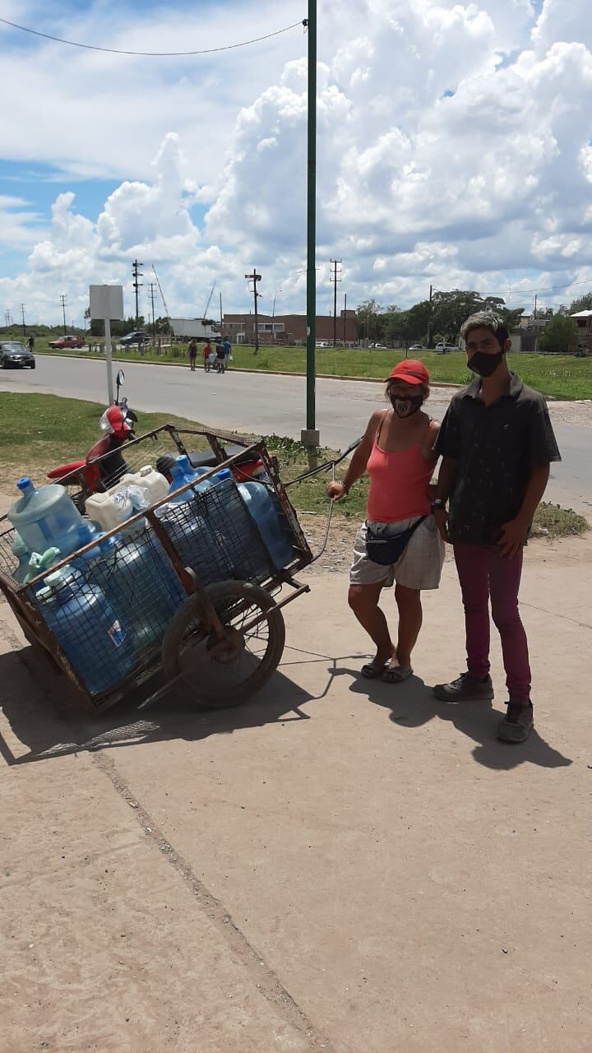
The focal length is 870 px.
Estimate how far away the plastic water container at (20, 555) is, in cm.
415.2
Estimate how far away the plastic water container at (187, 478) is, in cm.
450.0
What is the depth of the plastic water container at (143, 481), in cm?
430.9
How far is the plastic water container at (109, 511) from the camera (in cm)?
409.0
